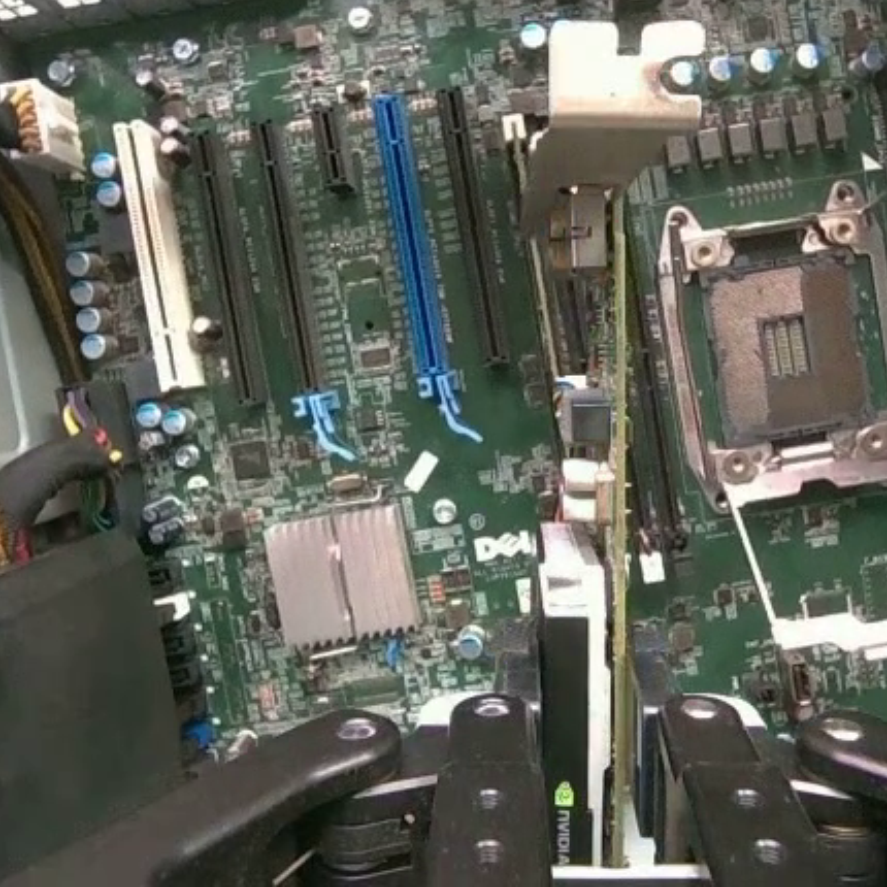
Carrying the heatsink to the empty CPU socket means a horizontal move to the right in the frame.
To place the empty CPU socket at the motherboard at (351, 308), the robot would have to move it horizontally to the left in the image.
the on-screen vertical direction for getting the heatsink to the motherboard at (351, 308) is up
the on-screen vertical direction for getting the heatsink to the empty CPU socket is up
